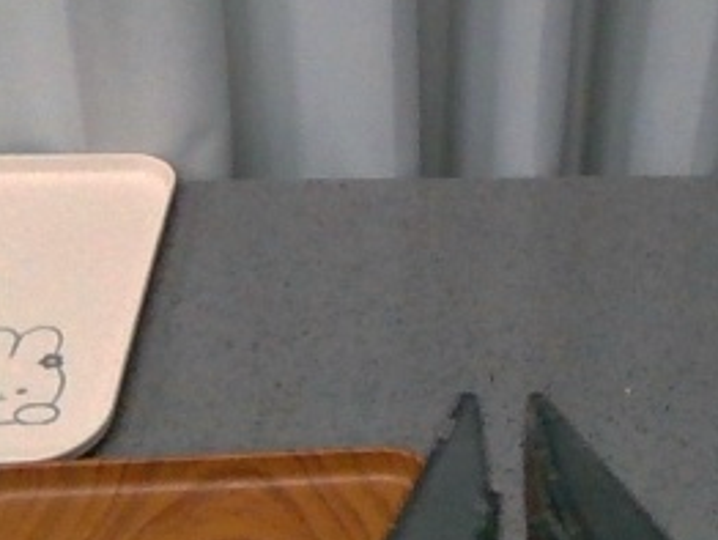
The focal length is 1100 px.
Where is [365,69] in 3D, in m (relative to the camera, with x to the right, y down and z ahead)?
(0.004, -0.124, 0.668)

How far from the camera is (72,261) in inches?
24.87

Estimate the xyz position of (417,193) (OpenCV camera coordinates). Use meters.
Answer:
(0.038, -0.050, 0.701)

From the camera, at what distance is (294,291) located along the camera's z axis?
0.611 metres

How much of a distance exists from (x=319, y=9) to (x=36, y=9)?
0.550 feet

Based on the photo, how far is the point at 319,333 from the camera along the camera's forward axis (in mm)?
579

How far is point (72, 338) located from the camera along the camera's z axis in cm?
57.4

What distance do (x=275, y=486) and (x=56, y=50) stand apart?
0.322 metres

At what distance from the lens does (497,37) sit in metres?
0.673

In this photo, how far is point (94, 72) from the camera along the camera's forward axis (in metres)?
0.666

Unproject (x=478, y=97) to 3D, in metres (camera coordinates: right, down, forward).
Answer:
(0.078, -0.113, 0.703)

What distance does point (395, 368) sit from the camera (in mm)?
551

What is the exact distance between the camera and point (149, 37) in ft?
2.150

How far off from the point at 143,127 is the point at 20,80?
80 millimetres

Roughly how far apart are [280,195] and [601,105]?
0.724ft

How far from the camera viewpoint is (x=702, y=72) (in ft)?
2.211

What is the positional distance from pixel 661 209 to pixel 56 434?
1.263 ft

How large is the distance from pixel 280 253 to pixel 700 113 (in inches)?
11.13
